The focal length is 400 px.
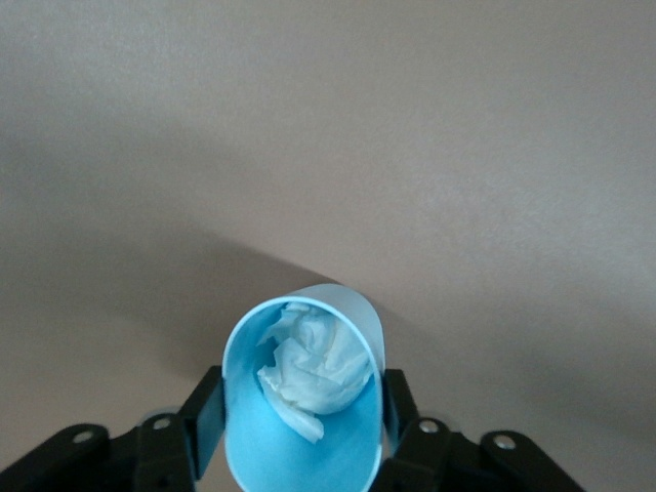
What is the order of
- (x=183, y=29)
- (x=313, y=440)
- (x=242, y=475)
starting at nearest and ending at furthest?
(x=242, y=475), (x=313, y=440), (x=183, y=29)

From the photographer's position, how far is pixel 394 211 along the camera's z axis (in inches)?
8.46

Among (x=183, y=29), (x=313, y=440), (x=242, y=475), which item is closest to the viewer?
(x=242, y=475)

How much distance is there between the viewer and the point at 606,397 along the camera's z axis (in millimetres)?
227

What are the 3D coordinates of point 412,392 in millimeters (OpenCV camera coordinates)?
(46, 80, 225)

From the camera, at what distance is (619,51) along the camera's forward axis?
0.202 m

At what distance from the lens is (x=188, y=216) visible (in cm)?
21.2

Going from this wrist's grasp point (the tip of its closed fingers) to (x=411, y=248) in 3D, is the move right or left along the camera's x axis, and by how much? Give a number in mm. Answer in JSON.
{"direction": "right", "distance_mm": 54}

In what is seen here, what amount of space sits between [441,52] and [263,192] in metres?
0.117

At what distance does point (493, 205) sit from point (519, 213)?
0.014 m

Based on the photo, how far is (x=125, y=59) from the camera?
0.648 ft

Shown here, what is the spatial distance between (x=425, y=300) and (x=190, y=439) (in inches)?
5.63

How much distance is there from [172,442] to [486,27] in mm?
226

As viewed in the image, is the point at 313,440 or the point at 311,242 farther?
the point at 311,242

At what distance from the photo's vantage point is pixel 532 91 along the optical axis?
0.204 m

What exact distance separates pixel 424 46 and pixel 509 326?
0.157 meters

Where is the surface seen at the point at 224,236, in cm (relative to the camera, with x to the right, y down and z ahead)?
(-5.7, -0.8, 21.4)

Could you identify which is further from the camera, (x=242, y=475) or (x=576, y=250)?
(x=576, y=250)

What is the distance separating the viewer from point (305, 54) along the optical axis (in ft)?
0.658

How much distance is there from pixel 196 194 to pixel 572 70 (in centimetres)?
20.6

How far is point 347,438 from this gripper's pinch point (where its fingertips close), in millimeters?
28

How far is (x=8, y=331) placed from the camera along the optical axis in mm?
218

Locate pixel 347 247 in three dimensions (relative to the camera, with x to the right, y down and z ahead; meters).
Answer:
(0.009, -0.002, 0.217)

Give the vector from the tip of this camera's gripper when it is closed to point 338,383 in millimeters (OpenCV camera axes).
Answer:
(14, -1, 19)

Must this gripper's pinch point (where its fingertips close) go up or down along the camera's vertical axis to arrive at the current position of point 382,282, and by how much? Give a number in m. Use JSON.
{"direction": "up", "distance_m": 0.045}

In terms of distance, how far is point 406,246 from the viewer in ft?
0.714

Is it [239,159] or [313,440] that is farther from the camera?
[239,159]
